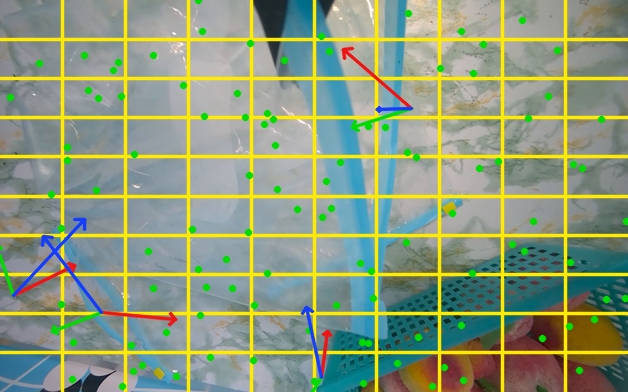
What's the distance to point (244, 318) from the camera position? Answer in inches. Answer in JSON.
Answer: {"result_in": 13.0}
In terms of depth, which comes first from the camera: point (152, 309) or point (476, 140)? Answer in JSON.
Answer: {"result": "point (476, 140)"}
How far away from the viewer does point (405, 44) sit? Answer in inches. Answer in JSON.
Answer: {"result_in": 9.4}
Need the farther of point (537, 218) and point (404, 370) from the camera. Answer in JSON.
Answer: {"result": "point (537, 218)"}
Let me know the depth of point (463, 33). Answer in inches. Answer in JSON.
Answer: {"result_in": 9.2}
